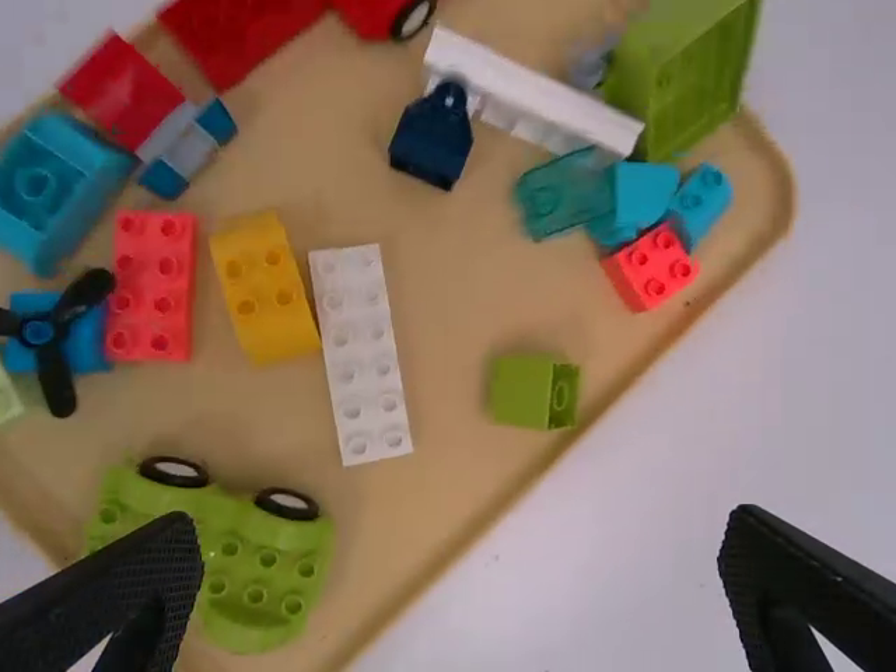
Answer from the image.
Input: From the wrist camera, does the yellow block show up left or right of the gripper?
Output: left
Input: From the gripper's perspective, how far above or below its aim is the car @ x=266, y=542? Report lengths in cm.
Output: The car @ x=266, y=542 is 10.1 cm down.
Input: Relative to where the hand is now, is the car @ x=266, y=542 left or right?
Output: For the car @ x=266, y=542, it's left.
